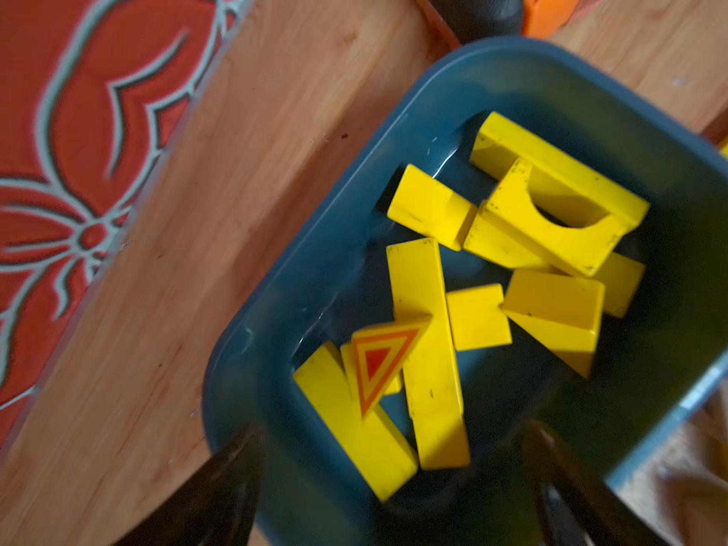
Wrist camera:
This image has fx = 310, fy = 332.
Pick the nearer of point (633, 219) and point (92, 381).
Point (633, 219).
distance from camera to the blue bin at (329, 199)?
0.150 metres.
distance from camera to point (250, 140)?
0.243 metres.
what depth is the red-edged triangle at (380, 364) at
0.145 metres.
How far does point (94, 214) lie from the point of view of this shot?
0.278 metres.
